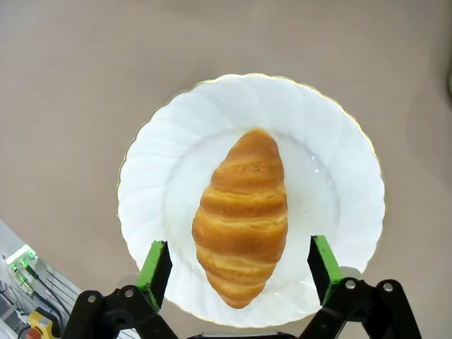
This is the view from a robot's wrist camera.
Tell me if the bread is wider than 9 cm. True or false?
False
Depth of the white plate from the viewer? Reply in plain English.
The camera sees the white plate at a depth of 17.5 cm.
Please report the distance between the lens and the bread. Reply in plain English.
Relative to the camera, the bread sits at a depth of 16.3 cm.
